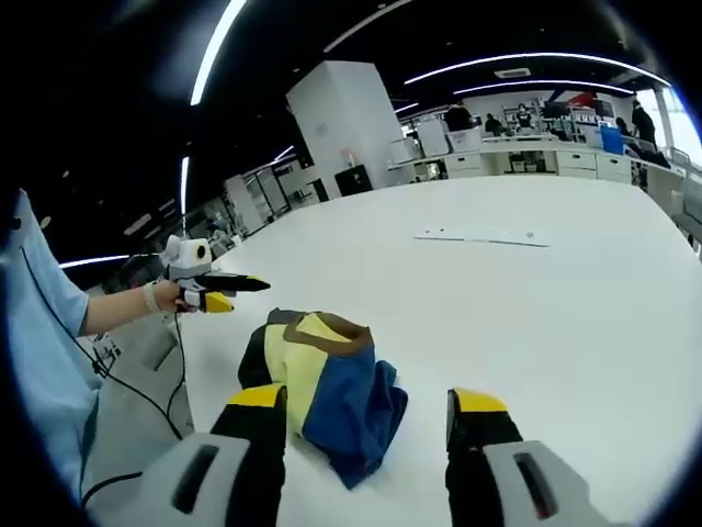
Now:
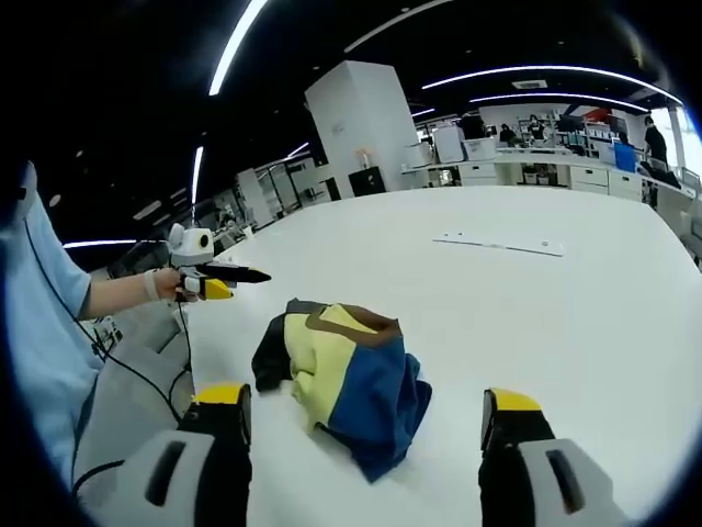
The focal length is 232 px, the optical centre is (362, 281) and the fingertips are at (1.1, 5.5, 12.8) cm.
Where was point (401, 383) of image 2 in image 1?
[370, 392]
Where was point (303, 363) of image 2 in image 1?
[277, 377]
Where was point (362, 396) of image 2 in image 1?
[334, 407]
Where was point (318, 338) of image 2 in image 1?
[290, 351]
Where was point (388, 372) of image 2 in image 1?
[359, 382]
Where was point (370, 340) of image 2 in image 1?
[342, 350]
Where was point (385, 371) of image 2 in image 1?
[355, 381]
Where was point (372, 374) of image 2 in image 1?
[343, 385]
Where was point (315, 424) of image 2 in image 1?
[294, 433]
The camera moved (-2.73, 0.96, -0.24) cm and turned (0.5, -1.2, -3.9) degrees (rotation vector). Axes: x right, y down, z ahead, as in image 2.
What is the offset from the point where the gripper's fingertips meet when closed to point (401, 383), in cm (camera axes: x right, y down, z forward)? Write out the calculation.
In image 1: (370, 392)
Lens distortion: too large to triangulate
Depth ~ 17.3 cm
Right of the camera ~ 3.2 cm
Down from the camera ~ 8.3 cm
Offset = (right, down, depth) - fingertips = (3.2, 8.3, 17.3) - (1.1, 5.5, 12.8) = (2.1, 2.8, 4.5) cm
If I closed now, would that point be between the fingertips? no
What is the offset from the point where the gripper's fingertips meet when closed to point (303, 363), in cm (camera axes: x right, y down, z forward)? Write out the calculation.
In image 1: (277, 377)
Lens distortion: too large to triangulate
Depth ~ 19.2 cm
Right of the camera ~ -5.3 cm
Down from the camera ~ 7.3 cm
Offset = (right, down, depth) - fingertips = (-5.3, 7.3, 19.2) - (1.1, 5.5, 12.8) = (-6.4, 1.8, 6.4) cm
If I closed now, would that point be between the fingertips? no
